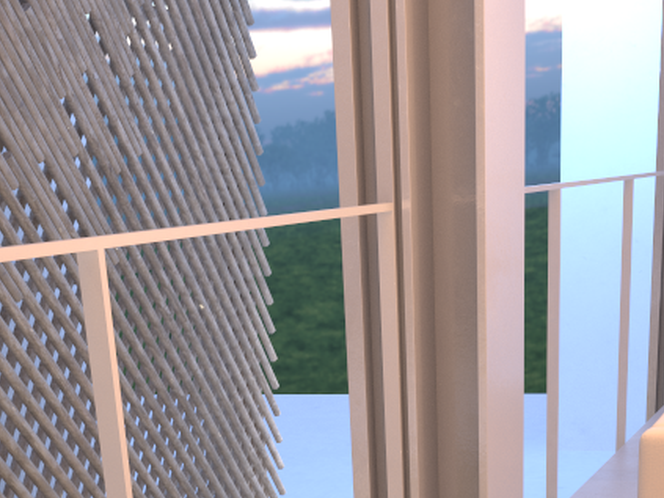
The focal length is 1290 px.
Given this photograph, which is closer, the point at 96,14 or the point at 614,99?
the point at 96,14

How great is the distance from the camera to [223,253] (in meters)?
5.12

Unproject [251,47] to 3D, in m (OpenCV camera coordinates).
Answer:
(-0.31, -0.70, 5.49)

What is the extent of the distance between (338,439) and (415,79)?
936cm

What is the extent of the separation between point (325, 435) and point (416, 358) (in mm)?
9506

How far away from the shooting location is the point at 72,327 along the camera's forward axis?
12.7 feet

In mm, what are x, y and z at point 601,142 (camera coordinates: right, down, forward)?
(1787, -629, 9477)

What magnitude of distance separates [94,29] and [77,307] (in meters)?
0.87

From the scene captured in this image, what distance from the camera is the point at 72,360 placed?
3.84 meters

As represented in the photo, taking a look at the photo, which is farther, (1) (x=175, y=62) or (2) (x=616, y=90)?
(2) (x=616, y=90)

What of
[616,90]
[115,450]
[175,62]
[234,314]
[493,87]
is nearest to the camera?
[115,450]

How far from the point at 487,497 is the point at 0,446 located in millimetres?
2393

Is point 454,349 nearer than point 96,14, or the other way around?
point 454,349

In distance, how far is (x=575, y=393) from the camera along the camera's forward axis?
959 centimetres

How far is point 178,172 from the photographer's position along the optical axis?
15.5 feet

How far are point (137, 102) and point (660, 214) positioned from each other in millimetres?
1876

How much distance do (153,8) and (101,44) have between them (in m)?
0.29

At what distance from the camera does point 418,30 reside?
1.46 meters

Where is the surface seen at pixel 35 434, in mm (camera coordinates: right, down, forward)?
(-813, 482, 3585)

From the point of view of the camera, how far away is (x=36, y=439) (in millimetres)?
3586

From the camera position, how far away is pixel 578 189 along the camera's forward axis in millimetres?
9545

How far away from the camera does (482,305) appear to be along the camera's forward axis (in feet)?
4.62

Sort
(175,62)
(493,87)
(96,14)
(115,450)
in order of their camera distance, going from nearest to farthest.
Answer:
(115,450)
(493,87)
(96,14)
(175,62)
